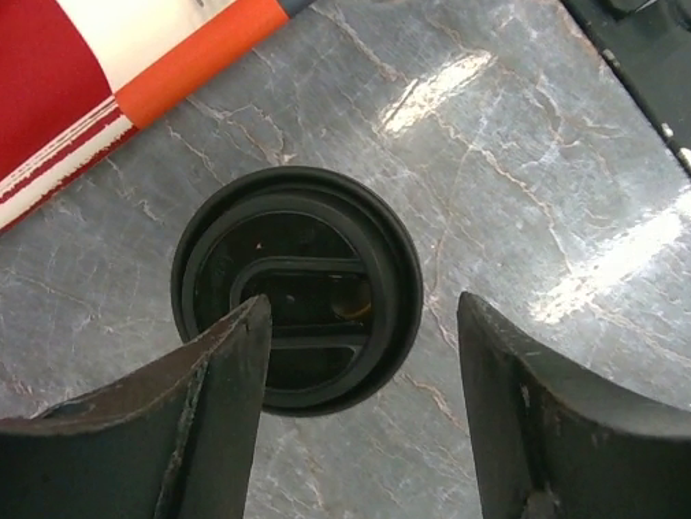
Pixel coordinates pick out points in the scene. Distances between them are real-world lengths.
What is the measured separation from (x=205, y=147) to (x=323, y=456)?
0.18 metres

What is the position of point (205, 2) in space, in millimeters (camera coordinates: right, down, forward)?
(-68, -126, 260)

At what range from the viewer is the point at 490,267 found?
0.27 metres

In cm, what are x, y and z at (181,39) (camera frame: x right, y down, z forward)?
(-8.1, -10.8, 26.2)

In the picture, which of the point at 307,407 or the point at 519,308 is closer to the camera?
the point at 307,407

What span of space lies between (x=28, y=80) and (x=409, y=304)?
0.774 feet

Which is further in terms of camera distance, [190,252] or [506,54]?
[506,54]

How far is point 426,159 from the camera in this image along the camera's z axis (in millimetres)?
265

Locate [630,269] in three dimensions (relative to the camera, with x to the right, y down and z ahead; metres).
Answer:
(0.142, 0.005, 0.261)

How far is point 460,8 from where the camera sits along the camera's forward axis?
25.3cm

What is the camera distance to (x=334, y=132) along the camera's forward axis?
0.27 m

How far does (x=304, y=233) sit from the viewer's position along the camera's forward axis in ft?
0.57

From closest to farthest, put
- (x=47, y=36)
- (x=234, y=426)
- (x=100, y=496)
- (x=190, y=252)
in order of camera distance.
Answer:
1. (x=100, y=496)
2. (x=234, y=426)
3. (x=190, y=252)
4. (x=47, y=36)

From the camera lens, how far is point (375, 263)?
0.557 feet

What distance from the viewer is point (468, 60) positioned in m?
0.26

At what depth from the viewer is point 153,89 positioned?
0.26 metres

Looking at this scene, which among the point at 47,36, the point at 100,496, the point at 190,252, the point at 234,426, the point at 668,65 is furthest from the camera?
the point at 47,36

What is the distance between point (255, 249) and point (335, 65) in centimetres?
13.0

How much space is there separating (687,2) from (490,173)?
0.12 metres

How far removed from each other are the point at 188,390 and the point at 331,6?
8.92 inches

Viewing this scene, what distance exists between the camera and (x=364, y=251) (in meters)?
0.17

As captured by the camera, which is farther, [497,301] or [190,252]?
[497,301]

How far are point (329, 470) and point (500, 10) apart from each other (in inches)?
9.96
